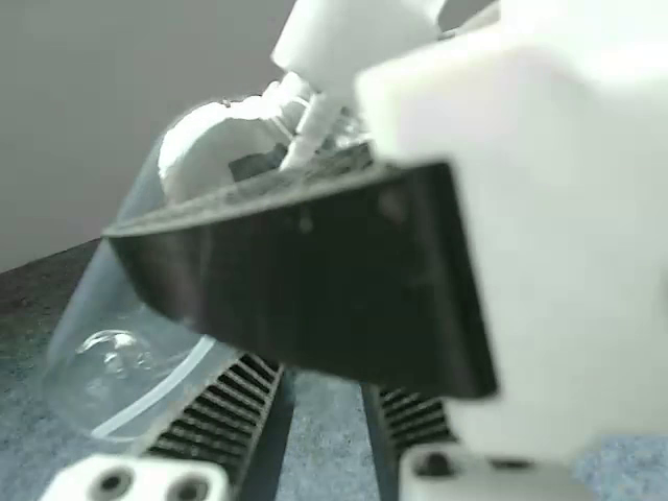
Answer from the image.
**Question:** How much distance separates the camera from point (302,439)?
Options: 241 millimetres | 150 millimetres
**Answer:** 241 millimetres

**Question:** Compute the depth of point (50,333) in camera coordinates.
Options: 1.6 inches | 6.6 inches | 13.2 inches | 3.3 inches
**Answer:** 13.2 inches

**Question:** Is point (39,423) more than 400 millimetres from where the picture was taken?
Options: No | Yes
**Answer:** No

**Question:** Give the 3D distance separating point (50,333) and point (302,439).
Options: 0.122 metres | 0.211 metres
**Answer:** 0.211 metres

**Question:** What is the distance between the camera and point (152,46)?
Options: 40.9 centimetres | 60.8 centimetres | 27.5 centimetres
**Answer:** 40.9 centimetres

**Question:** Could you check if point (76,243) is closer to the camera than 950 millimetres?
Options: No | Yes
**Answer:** Yes

